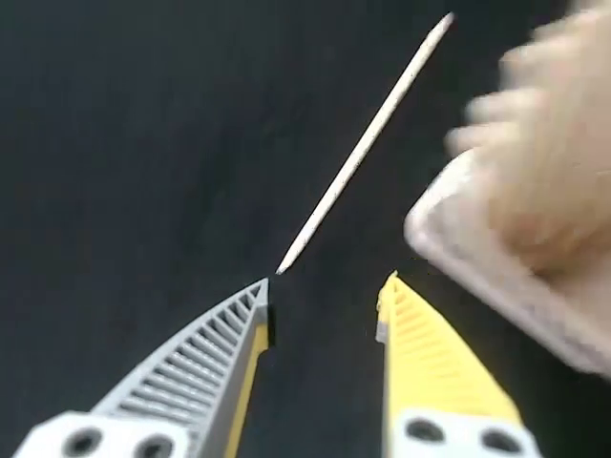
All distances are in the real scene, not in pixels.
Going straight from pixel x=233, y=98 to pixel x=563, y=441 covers 30.3 cm.
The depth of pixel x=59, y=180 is 32.4 cm.
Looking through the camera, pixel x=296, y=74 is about 30.0 cm away.
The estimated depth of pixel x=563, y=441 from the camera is 25.9 cm.
